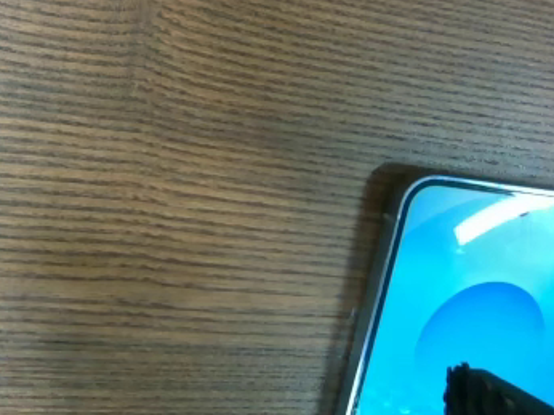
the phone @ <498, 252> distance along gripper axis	0.048 meters
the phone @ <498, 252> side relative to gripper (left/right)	right
